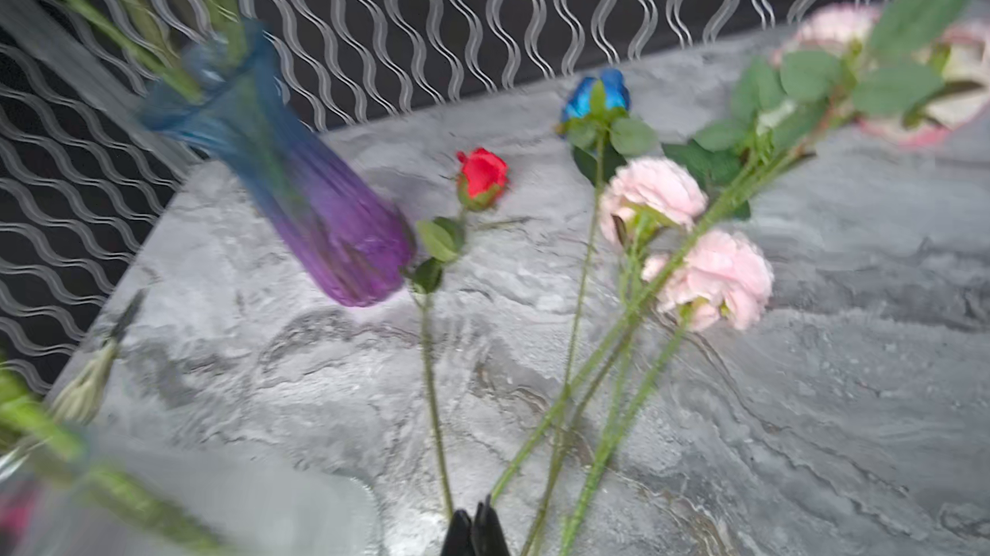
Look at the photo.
Coming at the blue-to-purple vase near (346, 232) from the side nearest the gripper: is that from the right or left in the image?
Answer:
Right.
Reading the image from its right edge, does the tall flower near (721, 280) come later than the blue-to-purple vase near (346, 232)?
Answer:
No.
In image pixel coordinates, with x growing rightward, does the stem near (426, 304) have a larger x value than the tall flower near (721, 280)?
Answer:
No.
In a nearest-first ordering of the tall flower near (721, 280) and the stem near (426, 304) by distance from the camera, would placing the stem near (426, 304) second be correct or wrong?
Answer:
Correct.
After exchanging the positions of the tall flower near (721, 280) and the stem near (426, 304), would the camera see the stem near (426, 304) as the more distant of the two?
Answer:
No.
